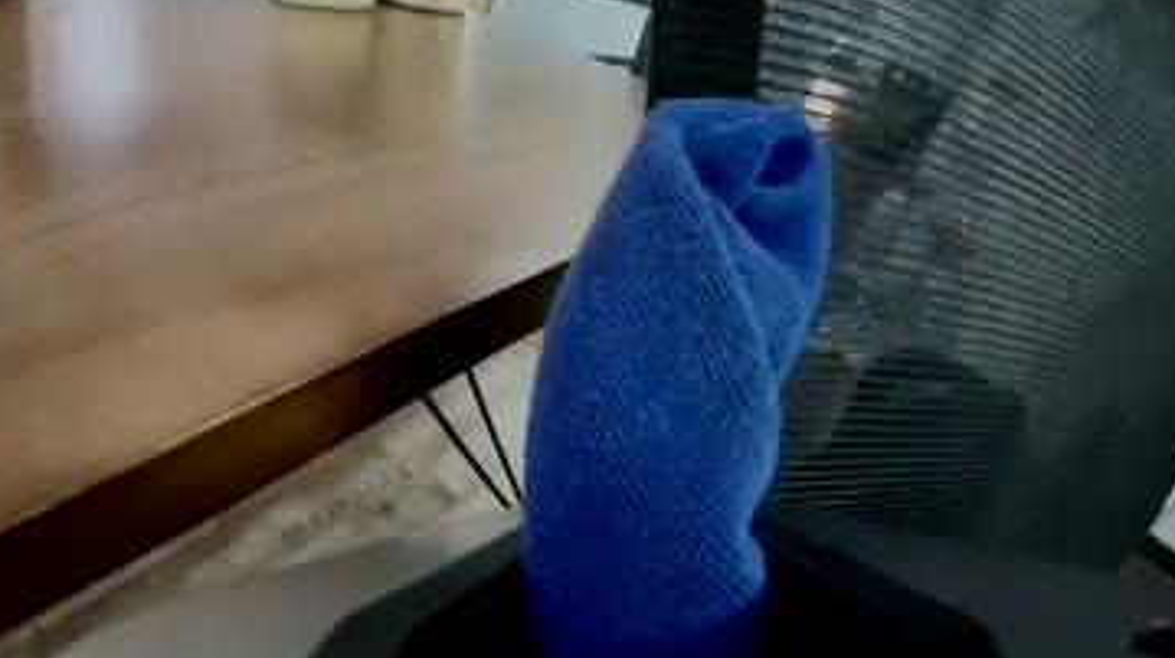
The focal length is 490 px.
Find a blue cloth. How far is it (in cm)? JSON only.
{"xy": [695, 276], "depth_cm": 7.9}
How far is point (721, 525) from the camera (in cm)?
7.2
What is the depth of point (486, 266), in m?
0.15
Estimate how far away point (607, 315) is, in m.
0.08
